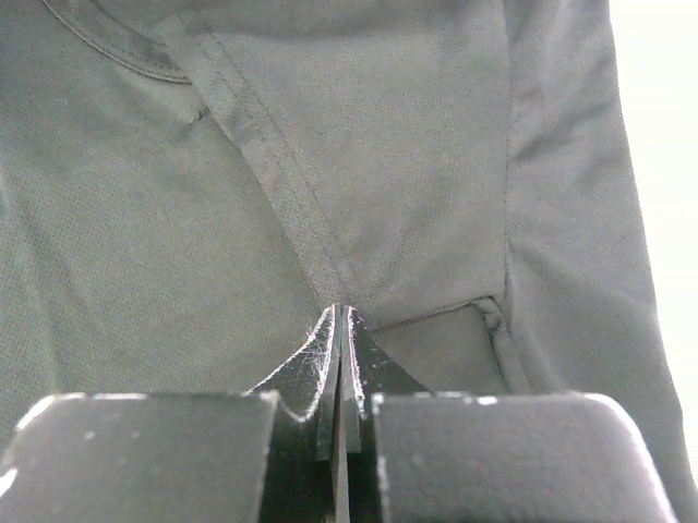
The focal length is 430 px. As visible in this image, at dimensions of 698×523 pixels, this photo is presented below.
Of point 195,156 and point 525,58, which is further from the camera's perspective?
point 525,58

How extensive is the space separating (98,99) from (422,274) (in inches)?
5.72

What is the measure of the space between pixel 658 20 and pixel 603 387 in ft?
0.60

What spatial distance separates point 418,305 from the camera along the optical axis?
18.0 cm

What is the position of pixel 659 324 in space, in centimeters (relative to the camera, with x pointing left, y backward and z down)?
(-14.8, -20.0, 2.9)

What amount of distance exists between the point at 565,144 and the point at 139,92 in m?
0.19

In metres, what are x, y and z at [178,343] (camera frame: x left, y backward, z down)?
(0.064, -0.162, 0.031)

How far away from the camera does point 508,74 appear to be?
0.19m

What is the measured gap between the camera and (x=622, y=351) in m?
0.20

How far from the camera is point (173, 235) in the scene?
164 millimetres

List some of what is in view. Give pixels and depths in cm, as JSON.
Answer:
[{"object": "cloth", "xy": [383, 131], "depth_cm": 18.1}]

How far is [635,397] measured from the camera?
0.641 feet

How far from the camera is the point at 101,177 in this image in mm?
161

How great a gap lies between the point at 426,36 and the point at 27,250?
0.599 feet

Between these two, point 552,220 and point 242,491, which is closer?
point 242,491

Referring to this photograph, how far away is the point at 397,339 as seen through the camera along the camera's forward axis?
0.18 meters

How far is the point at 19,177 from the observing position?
156mm

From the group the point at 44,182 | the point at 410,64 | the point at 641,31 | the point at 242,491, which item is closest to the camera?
the point at 242,491
